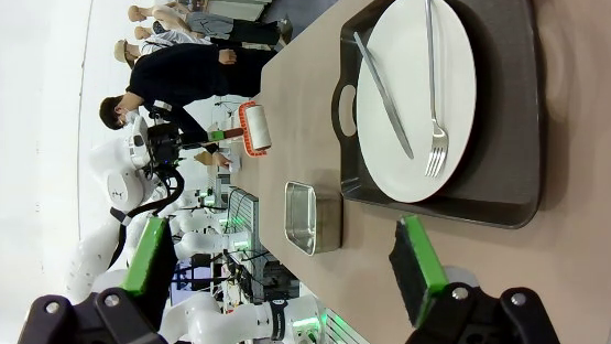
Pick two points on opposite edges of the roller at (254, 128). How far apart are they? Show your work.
Real span ~ 13.0 cm
Edges: (249, 101), (259, 154)
Span in the image = sqrt((259 - 249)**2 + (154 - 101)**2) = 54 px
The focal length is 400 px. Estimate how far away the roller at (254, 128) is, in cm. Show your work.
Depth = focal length * real span / span in the image = 400 * 13.0 / 54 = 96.3 cm
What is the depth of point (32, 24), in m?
3.91
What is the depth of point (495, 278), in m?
0.34
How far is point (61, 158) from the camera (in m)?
4.02
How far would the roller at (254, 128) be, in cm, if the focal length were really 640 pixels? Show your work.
Depth = focal length * real span / span in the image = 640 * 13.0 / 54 = 154.1 cm
